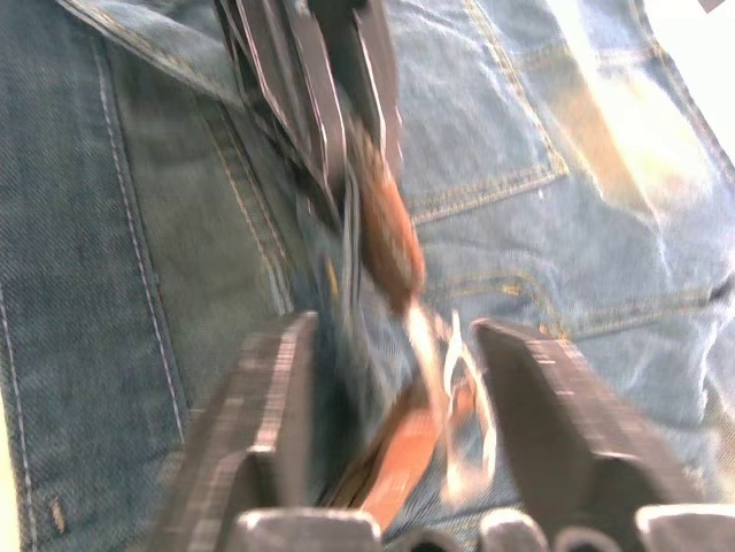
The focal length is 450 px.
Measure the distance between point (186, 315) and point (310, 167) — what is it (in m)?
0.07

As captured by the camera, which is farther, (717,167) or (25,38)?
(717,167)

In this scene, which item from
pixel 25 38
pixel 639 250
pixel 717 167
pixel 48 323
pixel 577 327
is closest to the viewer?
pixel 48 323

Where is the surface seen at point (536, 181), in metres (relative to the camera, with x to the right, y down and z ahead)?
(0.094, -0.051, 0.253)

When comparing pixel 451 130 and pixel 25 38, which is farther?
pixel 451 130

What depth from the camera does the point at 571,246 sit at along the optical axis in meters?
0.24

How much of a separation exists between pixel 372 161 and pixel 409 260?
27mm

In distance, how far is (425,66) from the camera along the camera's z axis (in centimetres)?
25.2

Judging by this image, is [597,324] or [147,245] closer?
[147,245]

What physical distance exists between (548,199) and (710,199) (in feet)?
0.52

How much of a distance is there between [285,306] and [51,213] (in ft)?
0.26

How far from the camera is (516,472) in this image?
0.07 m

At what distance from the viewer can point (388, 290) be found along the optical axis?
4.48 inches

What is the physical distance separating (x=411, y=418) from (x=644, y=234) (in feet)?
0.77

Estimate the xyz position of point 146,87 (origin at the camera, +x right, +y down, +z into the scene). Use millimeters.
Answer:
(-84, -69, 168)

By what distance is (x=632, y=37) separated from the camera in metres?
0.37

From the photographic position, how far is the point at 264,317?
0.16 m

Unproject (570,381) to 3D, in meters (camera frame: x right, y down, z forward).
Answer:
(0.028, 0.015, 0.062)

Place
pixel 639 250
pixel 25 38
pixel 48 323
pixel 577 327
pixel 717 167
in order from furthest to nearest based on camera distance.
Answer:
pixel 717 167 > pixel 639 250 > pixel 577 327 > pixel 25 38 > pixel 48 323

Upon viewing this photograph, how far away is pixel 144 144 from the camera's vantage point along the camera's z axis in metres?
0.16

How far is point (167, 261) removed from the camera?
0.492 ft

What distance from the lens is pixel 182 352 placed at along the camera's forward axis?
0.464 ft

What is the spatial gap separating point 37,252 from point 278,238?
0.07 m
